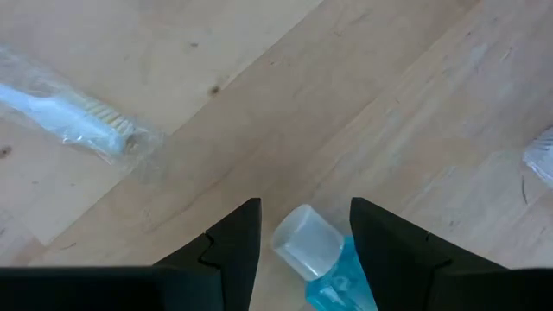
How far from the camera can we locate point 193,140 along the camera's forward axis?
0.116 metres

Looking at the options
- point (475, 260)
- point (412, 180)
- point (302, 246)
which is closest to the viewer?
point (475, 260)

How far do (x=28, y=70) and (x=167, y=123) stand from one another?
55 millimetres

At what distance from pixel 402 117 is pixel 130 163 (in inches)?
4.73

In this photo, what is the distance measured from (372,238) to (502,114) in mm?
104

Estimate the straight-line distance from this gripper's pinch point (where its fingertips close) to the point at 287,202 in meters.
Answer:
0.014

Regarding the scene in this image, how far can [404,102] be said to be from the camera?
128 millimetres

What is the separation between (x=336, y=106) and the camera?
12.4 centimetres

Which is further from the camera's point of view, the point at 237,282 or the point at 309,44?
the point at 309,44

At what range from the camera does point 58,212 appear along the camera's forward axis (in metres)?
0.110

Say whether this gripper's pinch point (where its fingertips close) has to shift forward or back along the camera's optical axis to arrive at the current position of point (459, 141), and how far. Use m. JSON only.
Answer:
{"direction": "forward", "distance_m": 0.023}

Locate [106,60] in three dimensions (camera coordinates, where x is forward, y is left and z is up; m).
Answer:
(0.111, 0.069, 0.039)

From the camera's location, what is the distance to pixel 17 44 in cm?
10.7

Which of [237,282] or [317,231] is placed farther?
[317,231]

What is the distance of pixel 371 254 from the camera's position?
0.087m

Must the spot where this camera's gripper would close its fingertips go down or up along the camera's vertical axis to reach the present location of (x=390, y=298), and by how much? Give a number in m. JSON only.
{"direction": "down", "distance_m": 0.020}

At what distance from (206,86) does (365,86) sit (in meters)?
0.070

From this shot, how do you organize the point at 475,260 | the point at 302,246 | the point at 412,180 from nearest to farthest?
the point at 475,260 < the point at 302,246 < the point at 412,180

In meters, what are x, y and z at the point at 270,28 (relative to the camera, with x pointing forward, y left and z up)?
(0.119, 0.004, 0.055)

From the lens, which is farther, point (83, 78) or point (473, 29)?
point (473, 29)

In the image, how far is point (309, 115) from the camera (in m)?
0.122

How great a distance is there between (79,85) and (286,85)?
83mm

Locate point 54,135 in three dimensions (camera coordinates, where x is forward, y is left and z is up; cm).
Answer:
(10.7, 8.7, 0.9)

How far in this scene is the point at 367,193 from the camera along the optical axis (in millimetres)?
127

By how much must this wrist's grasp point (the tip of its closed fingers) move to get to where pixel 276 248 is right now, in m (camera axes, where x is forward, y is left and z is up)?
(0.001, 0.011, -0.017)

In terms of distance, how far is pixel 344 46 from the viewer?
12.4 centimetres

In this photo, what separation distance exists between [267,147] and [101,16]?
0.277 ft
